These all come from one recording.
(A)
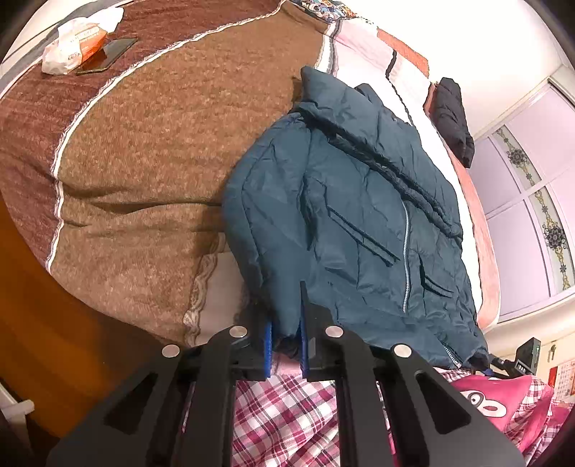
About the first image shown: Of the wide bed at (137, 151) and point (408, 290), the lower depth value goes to the wide bed at (137, 151).
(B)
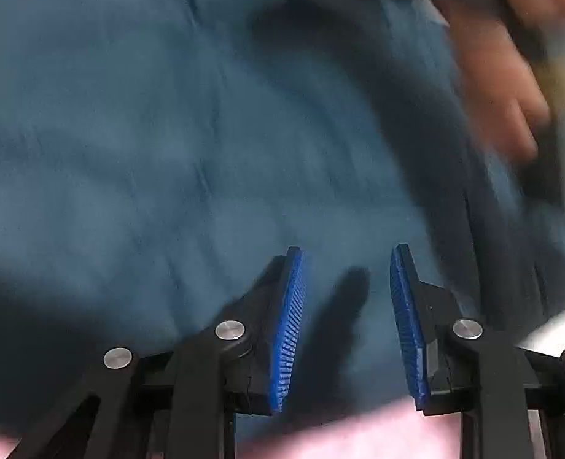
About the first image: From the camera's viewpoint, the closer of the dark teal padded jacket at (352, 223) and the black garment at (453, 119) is the dark teal padded jacket.
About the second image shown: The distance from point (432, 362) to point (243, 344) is 4.1 cm.
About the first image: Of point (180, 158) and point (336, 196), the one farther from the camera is point (336, 196).
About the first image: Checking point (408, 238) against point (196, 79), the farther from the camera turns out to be point (408, 238).
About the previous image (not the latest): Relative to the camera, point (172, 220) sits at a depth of 19.6 cm.
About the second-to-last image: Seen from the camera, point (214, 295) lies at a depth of 15.9 cm.
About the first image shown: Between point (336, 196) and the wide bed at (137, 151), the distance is 24.5 cm.
